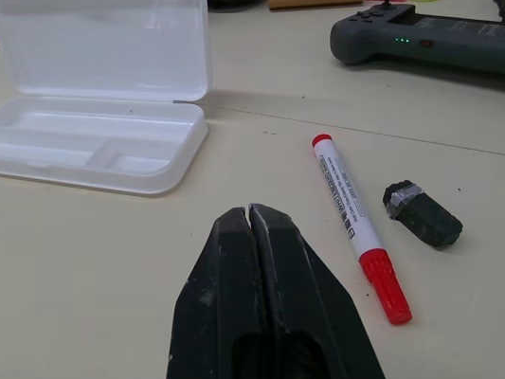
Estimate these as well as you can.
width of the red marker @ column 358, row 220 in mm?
Around 13 mm across.
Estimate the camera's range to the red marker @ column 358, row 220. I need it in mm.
Approximately 192 mm.
